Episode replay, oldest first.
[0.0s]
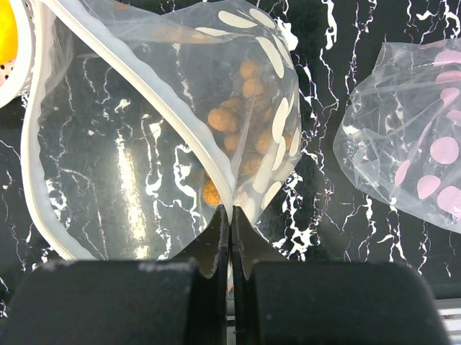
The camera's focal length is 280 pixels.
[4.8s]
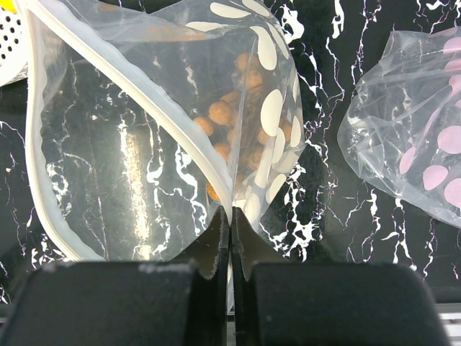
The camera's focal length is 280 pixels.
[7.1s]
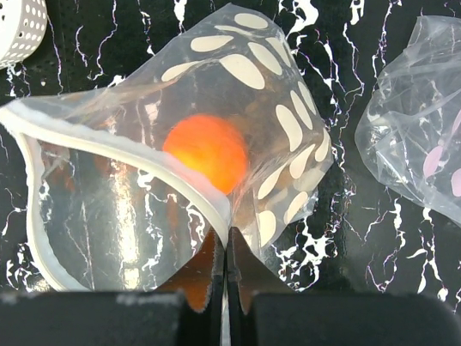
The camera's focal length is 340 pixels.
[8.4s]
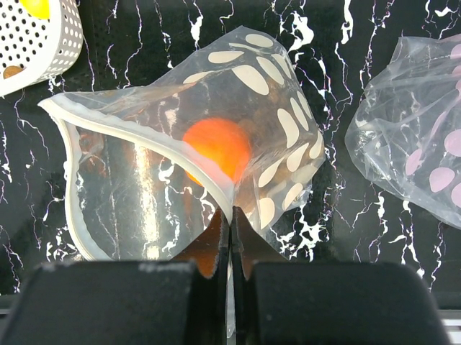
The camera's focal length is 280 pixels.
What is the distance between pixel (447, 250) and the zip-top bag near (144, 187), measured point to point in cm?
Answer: 42.0 centimeters
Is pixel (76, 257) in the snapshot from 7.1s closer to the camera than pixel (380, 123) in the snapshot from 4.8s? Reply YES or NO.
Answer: NO
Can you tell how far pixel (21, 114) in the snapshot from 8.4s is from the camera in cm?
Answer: 36.5 centimeters
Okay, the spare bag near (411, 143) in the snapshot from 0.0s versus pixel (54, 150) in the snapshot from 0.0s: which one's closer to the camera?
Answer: The spare bag near (411, 143) in the snapshot from 0.0s
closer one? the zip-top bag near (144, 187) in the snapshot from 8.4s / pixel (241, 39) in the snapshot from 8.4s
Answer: Pixel (241, 39) in the snapshot from 8.4s
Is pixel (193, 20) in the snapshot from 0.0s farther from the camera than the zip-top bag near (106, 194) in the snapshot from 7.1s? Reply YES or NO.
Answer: NO
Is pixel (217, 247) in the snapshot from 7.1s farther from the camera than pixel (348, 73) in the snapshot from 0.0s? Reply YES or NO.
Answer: NO
